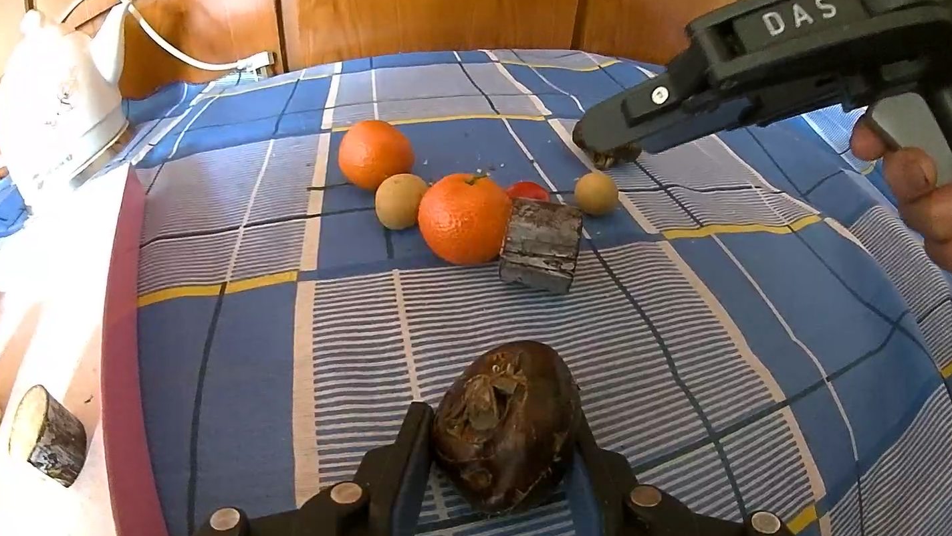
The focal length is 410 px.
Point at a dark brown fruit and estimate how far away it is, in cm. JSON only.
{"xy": [509, 417], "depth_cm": 9.7}
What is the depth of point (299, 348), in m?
0.136
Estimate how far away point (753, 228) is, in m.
0.222
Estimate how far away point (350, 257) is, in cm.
17.2
